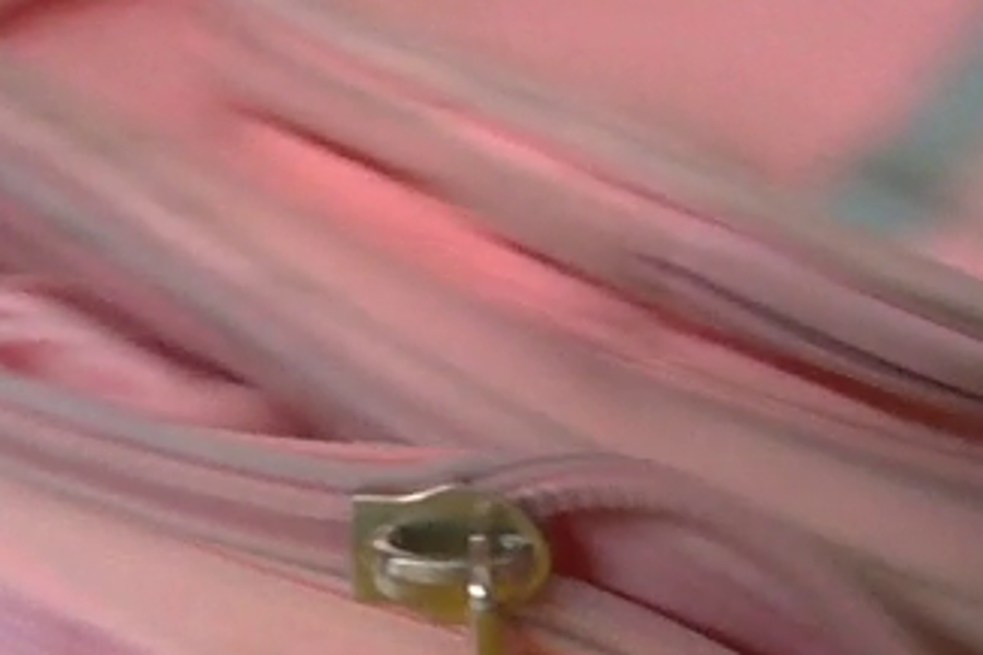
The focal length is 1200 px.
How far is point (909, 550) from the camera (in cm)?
9.3
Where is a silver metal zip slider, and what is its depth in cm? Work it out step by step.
Position in the image: (450, 553)
Edges: (419, 613), (508, 506)
Size in pixels = sqrt((508 - 419)^2 + (613 - 506)^2) = 139 px
Real size: about 1.0 cm
Distance = focal length * real size / size in pixels = 1200 * 1.0 / 139 = 8.6 cm
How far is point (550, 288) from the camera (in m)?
0.11
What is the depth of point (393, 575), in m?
0.09
